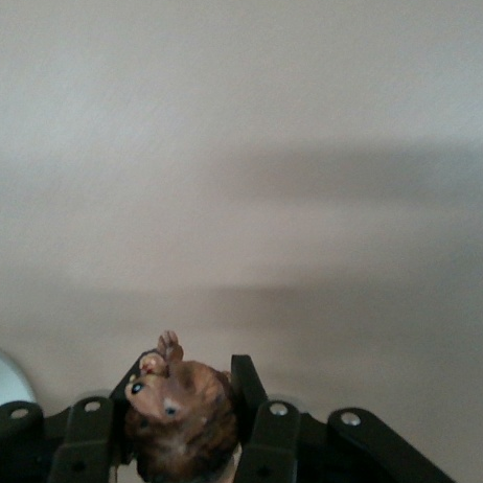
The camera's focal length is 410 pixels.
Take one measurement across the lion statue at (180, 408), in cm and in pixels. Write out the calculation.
True span ≈ 3.4 cm
Edge pixels: (128, 408), (235, 408)
Span in the image = 235 − 128 = 107 px
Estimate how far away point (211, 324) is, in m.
0.26
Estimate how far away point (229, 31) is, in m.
0.22
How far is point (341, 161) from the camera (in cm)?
23.3
